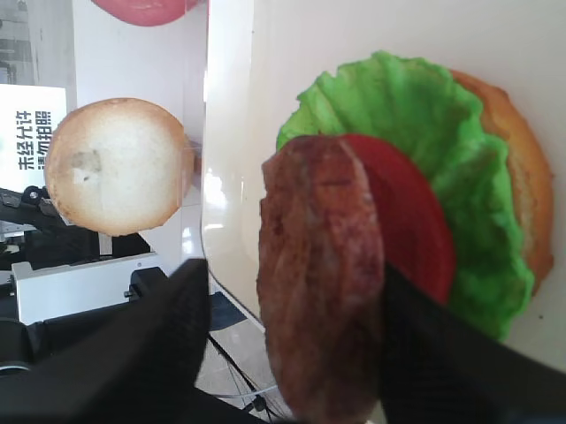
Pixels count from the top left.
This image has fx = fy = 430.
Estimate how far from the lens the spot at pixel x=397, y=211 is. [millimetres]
137 mm
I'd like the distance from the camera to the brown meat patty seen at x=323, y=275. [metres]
0.108 m
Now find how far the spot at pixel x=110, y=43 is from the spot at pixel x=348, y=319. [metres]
0.466 m
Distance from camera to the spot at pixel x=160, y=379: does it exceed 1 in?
yep
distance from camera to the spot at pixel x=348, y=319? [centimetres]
10.3 cm
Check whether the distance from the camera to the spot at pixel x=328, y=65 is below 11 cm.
nope
